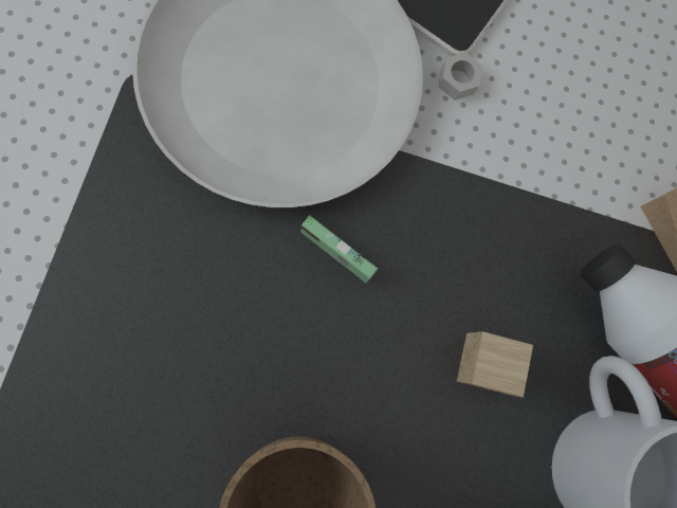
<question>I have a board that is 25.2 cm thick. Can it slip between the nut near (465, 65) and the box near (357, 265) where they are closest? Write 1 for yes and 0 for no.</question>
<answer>0</answer>
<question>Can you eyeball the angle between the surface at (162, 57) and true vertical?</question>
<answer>59 degrees</answer>
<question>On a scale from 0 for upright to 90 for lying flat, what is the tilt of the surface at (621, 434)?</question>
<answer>0 degrees</answer>
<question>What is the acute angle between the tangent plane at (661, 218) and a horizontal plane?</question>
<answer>90 degrees</answer>
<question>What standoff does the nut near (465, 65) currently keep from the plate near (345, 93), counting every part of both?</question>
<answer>1.8 cm</answer>
